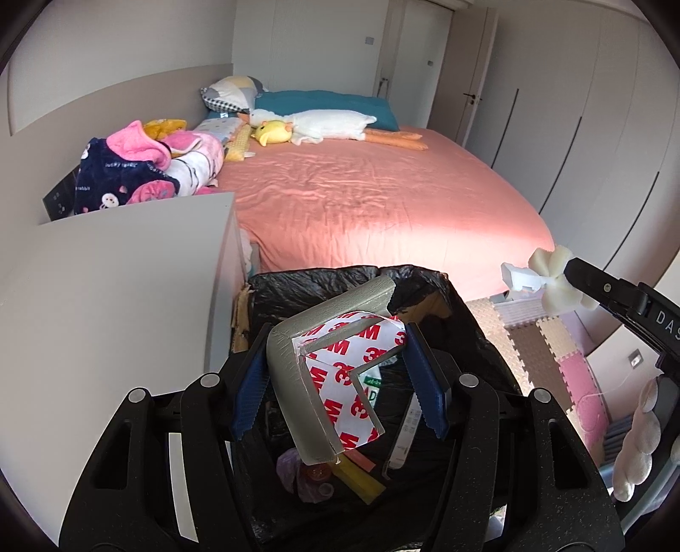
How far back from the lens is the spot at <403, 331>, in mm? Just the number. 105
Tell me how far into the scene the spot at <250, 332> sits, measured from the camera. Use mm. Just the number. 370
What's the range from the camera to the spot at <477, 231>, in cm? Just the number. 93.0
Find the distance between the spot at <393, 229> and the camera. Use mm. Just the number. 858
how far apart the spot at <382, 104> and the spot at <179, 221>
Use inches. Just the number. 76.3
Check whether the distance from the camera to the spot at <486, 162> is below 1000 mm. nope
